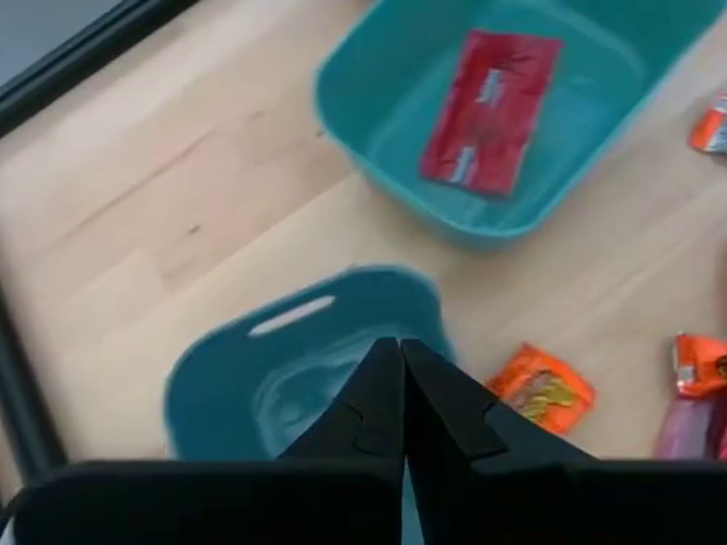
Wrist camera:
Operator: What distance is pixel (177, 129) from the camera at?
1: 19.1 centimeters
2: 36.8 centimeters
Robot: 2
Operator: How far back from the lens is pixel (492, 179)?
1: 52.7 centimeters
2: 90.2 centimeters
3: 30.8 centimeters
4: 154.3 centimeters
Robot: 3
Operator: Which has the larger depth value, pixel (711, 285) or pixel (140, 56)?
1: pixel (711, 285)
2: pixel (140, 56)
Robot: 2
Operator: From this vantage point, how far off is pixel (276, 74)?
1: 20.0 centimeters
2: 36.6 centimeters
Robot: 2
Operator: i need the depth for pixel (306, 338)
1: 28.2 centimeters
2: 52.7 centimeters
Robot: 1
Operator: Need depth of pixel (361, 398) from the camera.
1: 7.4 centimeters
2: 13.1 centimeters
Robot: 1
